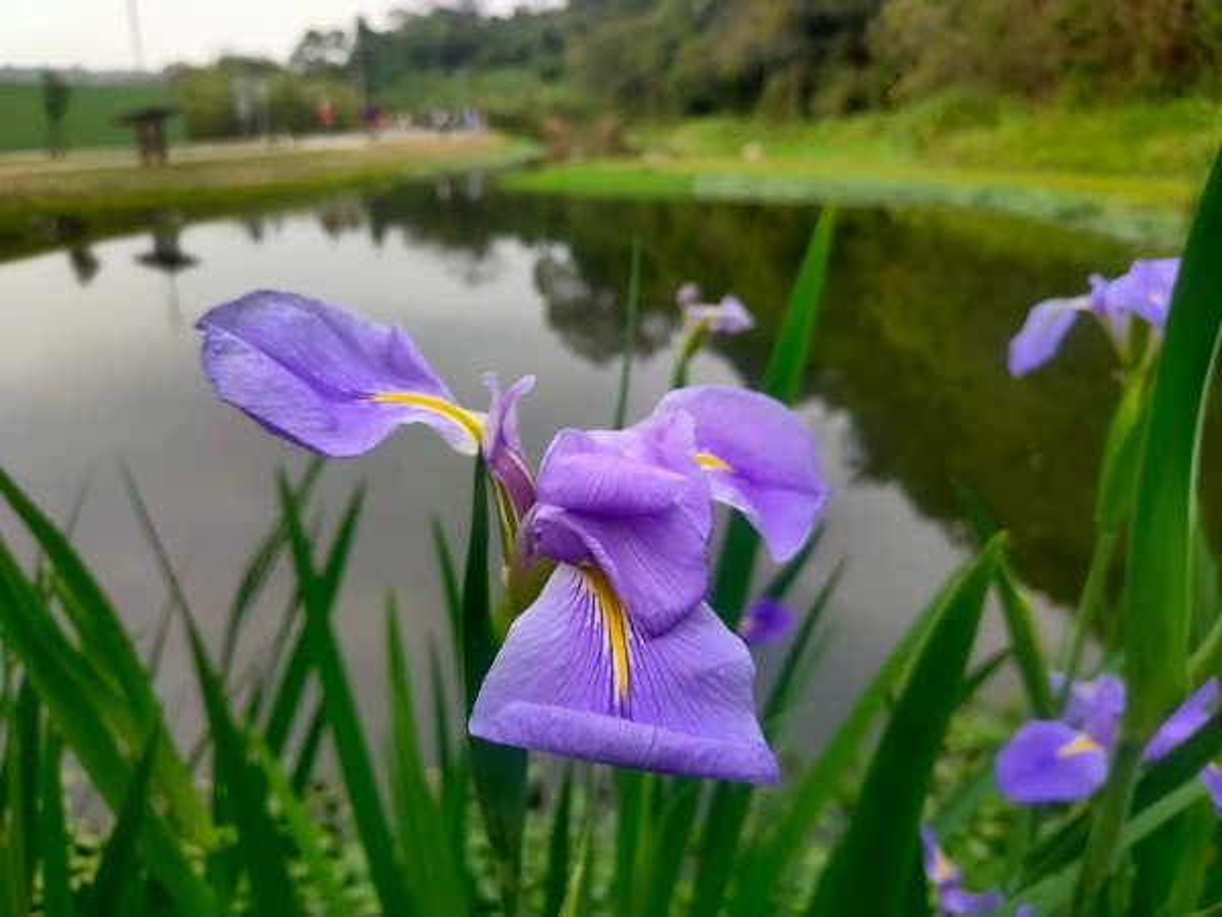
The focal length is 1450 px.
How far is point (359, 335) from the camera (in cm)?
22.0
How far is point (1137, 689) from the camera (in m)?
0.23
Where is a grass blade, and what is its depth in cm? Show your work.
Location: (787, 394)
Edges: (721, 618), (827, 206)
Size in pixels = sqrt((827 - 721)^2 + (618 - 206)^2) = 425 px
True size: about 9.4 cm
Distance = focal length * true size / size in pixels = 1450 * 9.4 / 425 = 32.1 cm
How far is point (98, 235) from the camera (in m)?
0.35
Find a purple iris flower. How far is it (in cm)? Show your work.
Location: (571, 526)
Edges: (241, 300), (772, 759)
Size in pixels = sqrt((772 - 241)^2 + (759 - 300)^2) = 702 px
True size: about 9.5 cm
Distance = focal length * true size / size in pixels = 1450 * 9.5 / 702 = 19.6 cm
